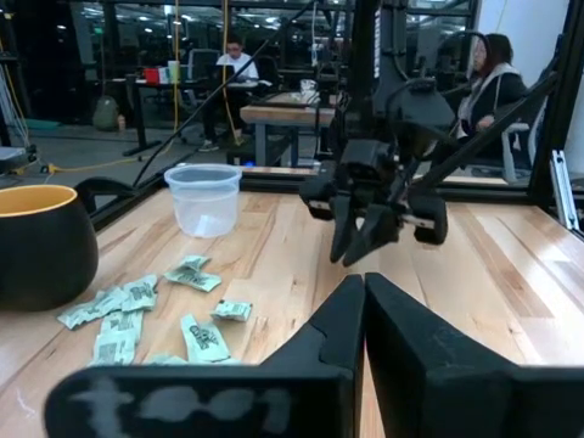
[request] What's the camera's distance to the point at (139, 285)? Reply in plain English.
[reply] 45.0 cm from the camera.
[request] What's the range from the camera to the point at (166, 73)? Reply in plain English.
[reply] The camera is 367.1 cm from the point at (166, 73).
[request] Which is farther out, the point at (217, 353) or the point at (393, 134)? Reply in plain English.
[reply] The point at (393, 134), it's more distant.
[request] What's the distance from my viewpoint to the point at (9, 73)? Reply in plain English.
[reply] 365.4 cm from the camera.
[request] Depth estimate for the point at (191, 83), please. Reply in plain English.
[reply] 366.6 cm or so.
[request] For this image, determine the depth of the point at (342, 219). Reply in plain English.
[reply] The depth is 47.2 cm.
